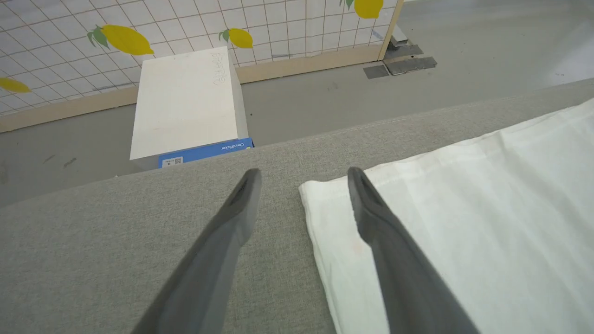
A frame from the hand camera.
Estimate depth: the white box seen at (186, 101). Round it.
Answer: 52 cm from the camera.
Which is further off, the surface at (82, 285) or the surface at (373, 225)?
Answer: I'd go with the surface at (82, 285).
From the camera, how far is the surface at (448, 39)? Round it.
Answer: I'd estimate 81 cm.
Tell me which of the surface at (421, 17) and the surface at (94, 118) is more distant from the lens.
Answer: I think the surface at (421, 17).
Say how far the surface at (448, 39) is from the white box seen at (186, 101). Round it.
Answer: About 90 cm.
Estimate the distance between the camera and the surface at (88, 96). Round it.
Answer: About 64 cm from the camera.
